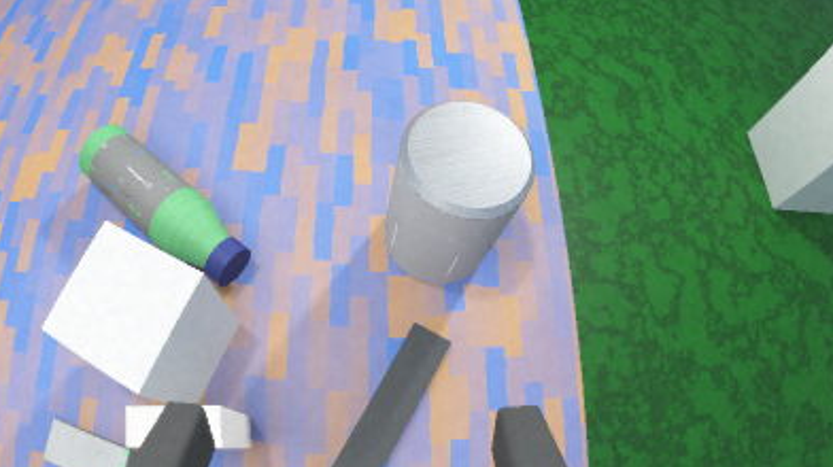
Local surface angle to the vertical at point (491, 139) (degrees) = 90
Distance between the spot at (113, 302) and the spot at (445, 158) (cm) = 18.1
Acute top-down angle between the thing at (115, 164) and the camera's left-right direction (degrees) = 35
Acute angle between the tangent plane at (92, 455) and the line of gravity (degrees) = 90
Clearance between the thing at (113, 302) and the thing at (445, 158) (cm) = 11.0
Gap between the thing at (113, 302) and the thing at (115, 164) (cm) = 1.2
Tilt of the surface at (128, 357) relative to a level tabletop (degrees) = 0
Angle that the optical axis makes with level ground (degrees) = 65
